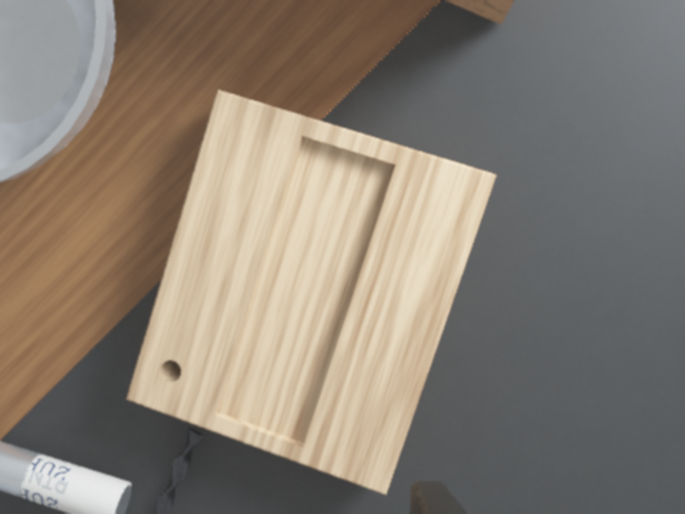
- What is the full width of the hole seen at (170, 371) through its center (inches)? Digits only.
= 0.3
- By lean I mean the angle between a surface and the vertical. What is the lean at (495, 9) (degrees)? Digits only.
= 0
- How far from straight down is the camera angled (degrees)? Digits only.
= 6
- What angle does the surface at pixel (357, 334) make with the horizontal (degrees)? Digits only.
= 0
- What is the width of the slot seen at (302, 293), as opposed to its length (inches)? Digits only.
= 1.1
